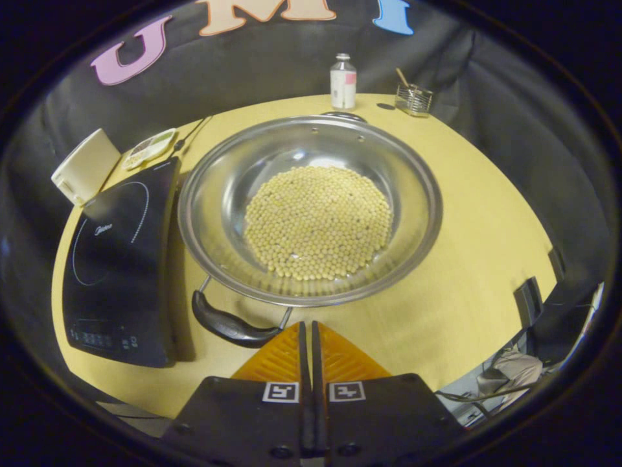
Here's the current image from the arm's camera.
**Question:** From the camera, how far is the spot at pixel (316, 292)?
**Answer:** Roughly 18.5 centimetres.

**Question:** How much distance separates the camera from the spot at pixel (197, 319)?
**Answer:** I'd estimate 15.0 centimetres.

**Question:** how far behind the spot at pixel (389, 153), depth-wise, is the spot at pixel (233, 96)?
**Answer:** Around 20.1 centimetres, I think.

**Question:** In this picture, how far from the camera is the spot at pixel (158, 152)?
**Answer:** 36.7 centimetres from the camera.

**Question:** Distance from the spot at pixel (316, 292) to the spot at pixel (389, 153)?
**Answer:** About 21.7 centimetres apart.

